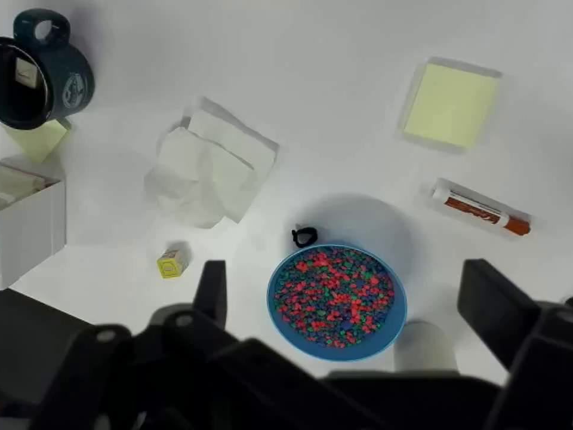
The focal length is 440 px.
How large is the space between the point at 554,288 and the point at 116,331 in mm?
606

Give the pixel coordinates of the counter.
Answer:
[320, 71]

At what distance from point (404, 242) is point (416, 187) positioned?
77 mm

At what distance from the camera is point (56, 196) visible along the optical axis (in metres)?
0.63

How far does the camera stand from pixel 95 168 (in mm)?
630

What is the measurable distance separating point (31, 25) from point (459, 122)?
0.49m

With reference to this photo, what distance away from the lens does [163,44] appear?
1.765 feet

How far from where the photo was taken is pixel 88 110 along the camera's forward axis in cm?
59.5

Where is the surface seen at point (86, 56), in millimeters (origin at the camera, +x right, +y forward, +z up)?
(-262, 562, 208)

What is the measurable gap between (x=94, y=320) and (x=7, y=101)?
404 mm

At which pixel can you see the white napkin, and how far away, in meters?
(210, 169), 0.588 meters

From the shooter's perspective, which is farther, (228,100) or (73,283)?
(73,283)

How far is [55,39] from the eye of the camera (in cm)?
51.9

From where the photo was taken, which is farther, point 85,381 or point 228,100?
point 228,100

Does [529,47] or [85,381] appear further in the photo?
[529,47]

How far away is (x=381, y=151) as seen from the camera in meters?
0.54

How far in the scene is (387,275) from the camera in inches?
22.38

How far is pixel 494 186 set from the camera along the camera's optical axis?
53.3 centimetres

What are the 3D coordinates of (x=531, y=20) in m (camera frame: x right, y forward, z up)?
(0.247, 0.458, 0.197)
